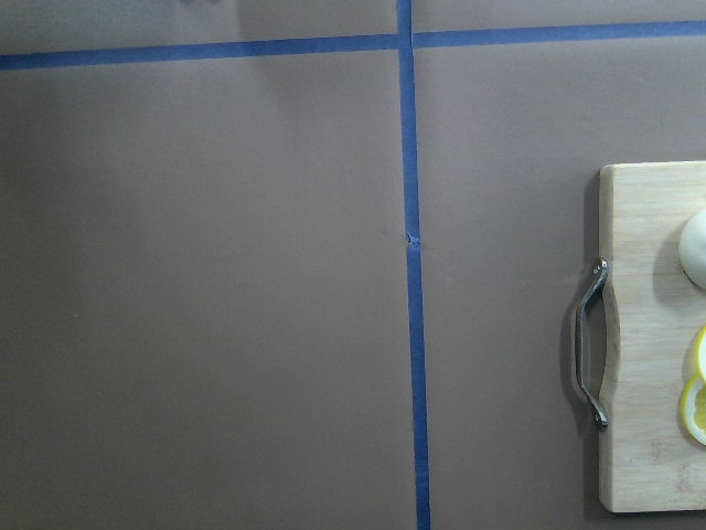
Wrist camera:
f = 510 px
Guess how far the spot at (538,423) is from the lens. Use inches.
14.3
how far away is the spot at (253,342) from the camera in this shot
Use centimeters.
35.9
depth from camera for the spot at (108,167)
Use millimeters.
350
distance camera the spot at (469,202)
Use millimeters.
350
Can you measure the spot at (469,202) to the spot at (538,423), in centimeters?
16.3
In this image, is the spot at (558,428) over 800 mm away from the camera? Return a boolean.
False
